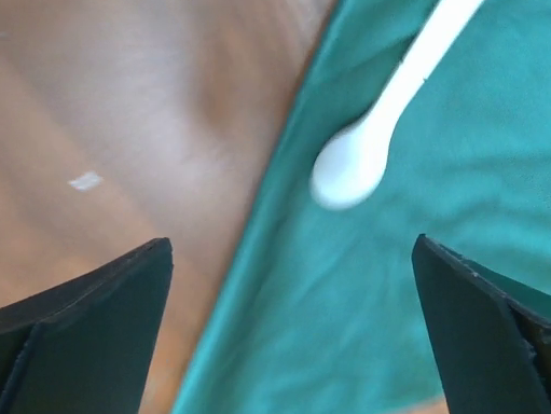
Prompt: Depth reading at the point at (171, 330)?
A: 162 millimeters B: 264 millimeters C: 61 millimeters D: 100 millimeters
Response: B

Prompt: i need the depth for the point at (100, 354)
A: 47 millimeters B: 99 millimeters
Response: B

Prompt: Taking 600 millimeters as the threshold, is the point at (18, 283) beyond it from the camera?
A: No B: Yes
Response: A

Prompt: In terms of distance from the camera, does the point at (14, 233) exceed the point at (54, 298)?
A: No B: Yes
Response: B

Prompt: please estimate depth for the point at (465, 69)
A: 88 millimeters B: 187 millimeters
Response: B

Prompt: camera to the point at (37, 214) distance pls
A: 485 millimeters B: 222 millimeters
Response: B

